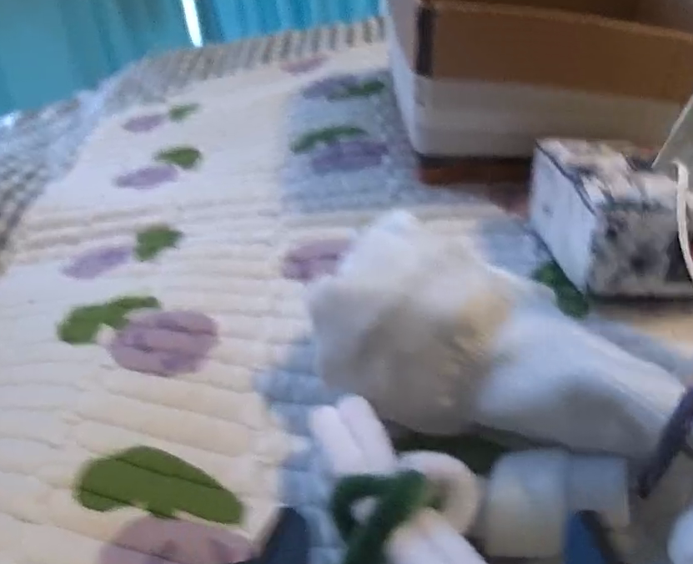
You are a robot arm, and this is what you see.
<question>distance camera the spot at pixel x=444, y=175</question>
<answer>11.6 inches</answer>
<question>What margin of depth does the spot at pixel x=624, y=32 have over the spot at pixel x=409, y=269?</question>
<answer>2.2 inches</answer>
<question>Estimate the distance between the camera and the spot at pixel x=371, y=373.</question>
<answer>6.1 inches</answer>
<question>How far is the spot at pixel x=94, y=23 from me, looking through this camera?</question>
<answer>51.9 inches</answer>
